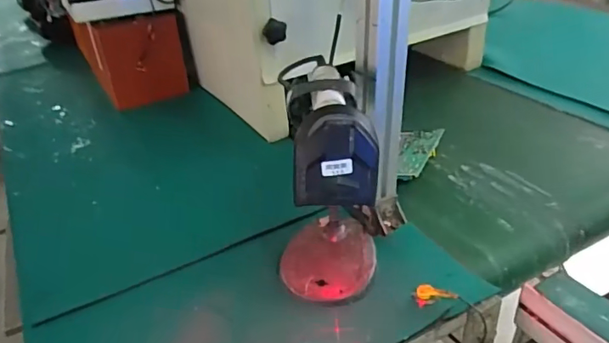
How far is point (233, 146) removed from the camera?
0.840 m

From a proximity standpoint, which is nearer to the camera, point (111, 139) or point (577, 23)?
point (111, 139)

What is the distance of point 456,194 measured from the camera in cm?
67.8

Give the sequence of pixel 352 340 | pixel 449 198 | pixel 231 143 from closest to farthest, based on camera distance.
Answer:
pixel 352 340
pixel 449 198
pixel 231 143

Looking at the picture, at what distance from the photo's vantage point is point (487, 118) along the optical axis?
0.916 m

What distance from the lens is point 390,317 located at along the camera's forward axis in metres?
0.496

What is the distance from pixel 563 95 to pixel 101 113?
2.808 feet

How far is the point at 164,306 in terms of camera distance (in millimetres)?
513

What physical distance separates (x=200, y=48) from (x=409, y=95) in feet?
1.389

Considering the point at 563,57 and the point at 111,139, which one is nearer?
the point at 111,139

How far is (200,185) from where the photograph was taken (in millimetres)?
760

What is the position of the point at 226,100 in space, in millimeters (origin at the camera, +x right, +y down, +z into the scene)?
(-153, -136, 966)

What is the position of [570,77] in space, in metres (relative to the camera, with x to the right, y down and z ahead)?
(0.485, -0.171, 0.953)

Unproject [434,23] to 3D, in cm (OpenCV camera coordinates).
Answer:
(23.8, -27.2, 95.2)

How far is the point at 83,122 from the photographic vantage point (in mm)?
950

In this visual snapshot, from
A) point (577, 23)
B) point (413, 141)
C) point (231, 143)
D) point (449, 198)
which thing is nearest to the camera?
point (449, 198)

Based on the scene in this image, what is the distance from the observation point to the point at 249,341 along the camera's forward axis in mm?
479

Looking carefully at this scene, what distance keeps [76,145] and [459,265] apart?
0.657m

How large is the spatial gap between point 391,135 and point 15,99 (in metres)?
0.877

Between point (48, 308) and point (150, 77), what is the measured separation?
0.565 m

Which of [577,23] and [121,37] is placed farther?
[577,23]

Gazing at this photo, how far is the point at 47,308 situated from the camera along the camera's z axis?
1.715ft

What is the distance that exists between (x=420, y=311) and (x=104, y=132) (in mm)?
673
